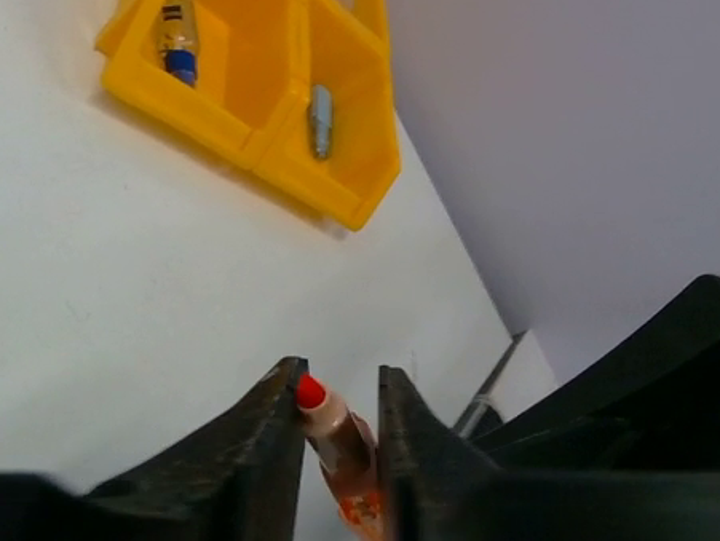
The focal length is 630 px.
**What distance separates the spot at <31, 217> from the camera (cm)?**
The distance between the lens and the spot at <31, 217> is 34.9 cm.

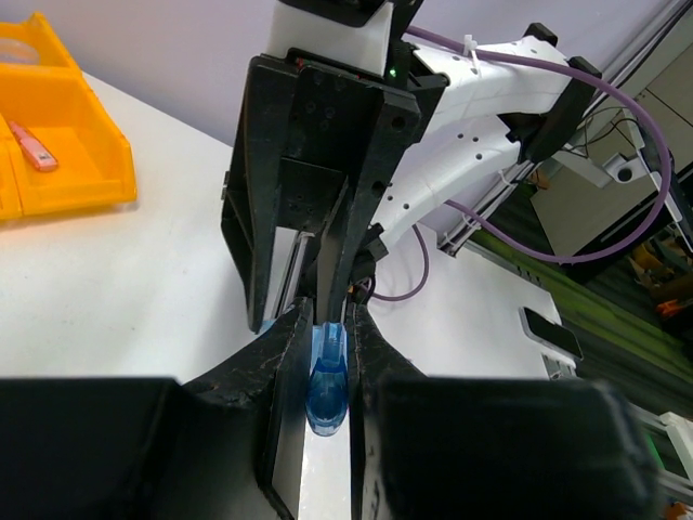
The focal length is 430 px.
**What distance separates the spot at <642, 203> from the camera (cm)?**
The distance between the lens and the spot at <642, 203> is 292.5 cm.

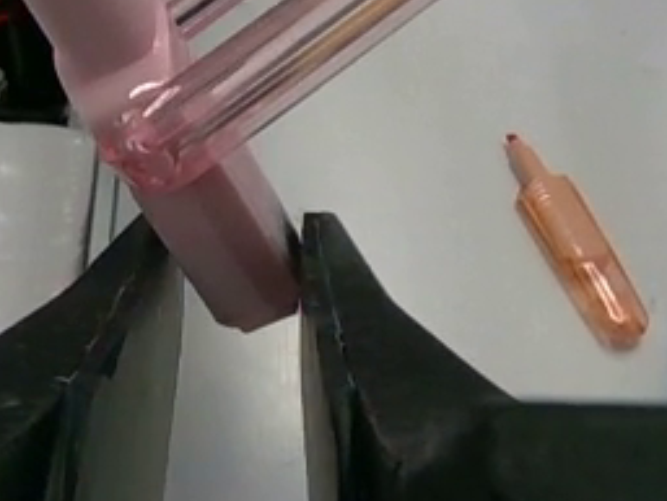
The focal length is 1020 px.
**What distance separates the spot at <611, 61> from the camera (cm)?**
The distance between the lens and the spot at <611, 61> is 54.3 cm.

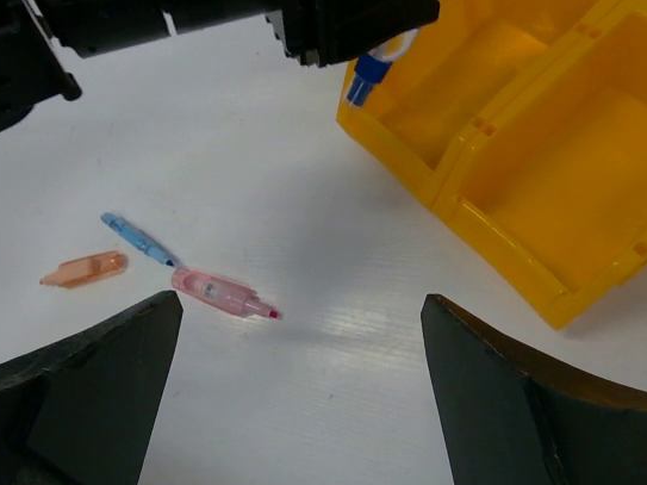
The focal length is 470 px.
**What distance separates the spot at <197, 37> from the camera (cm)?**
The distance between the lens and the spot at <197, 37> is 53.8 cm.

